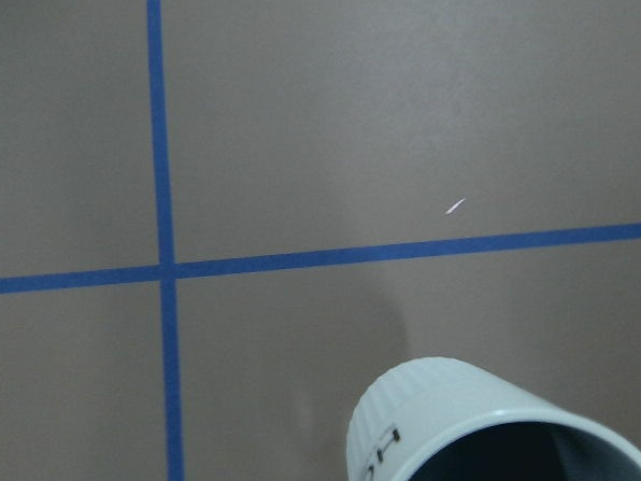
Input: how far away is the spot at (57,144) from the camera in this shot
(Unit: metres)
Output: ~0.333 metres.
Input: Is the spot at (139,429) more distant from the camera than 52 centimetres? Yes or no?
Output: No.
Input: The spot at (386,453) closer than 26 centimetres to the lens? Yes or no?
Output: Yes.
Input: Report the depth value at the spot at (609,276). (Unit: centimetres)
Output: ~30.8 centimetres.
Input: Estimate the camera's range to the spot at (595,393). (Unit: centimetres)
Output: ~29.7 centimetres.
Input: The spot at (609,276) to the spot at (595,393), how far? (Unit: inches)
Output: ~2.8 inches.
